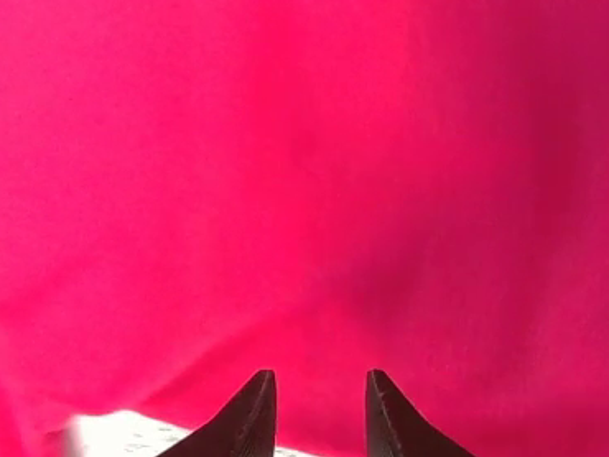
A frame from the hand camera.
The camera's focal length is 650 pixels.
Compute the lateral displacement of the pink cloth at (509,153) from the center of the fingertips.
It's 4.4 cm right.
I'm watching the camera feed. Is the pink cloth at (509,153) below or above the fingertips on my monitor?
In the photo, the pink cloth at (509,153) is above the fingertips.
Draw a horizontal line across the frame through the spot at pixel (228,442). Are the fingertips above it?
Yes.
